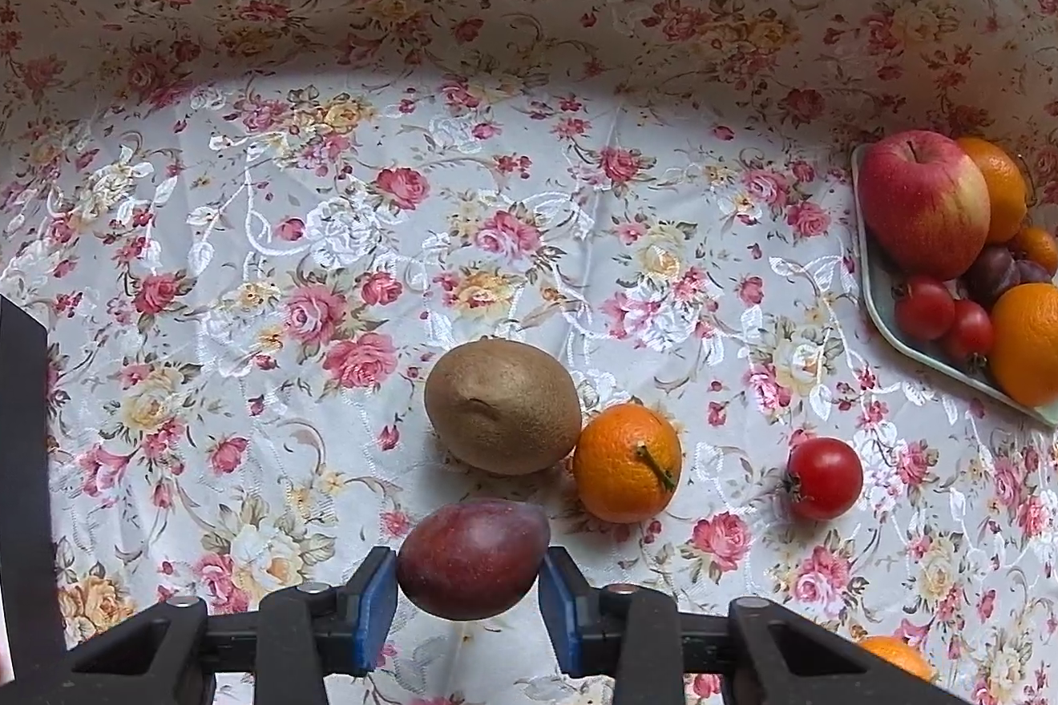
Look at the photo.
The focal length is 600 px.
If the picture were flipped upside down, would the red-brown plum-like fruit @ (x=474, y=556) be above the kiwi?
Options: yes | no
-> yes
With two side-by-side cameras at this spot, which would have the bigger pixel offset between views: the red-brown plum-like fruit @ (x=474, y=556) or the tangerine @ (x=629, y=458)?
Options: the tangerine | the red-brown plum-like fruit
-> the red-brown plum-like fruit
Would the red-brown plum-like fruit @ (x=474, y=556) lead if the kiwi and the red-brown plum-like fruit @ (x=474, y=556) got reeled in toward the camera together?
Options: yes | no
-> yes
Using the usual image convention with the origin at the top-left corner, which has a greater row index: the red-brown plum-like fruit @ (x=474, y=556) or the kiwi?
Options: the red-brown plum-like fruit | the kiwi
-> the red-brown plum-like fruit
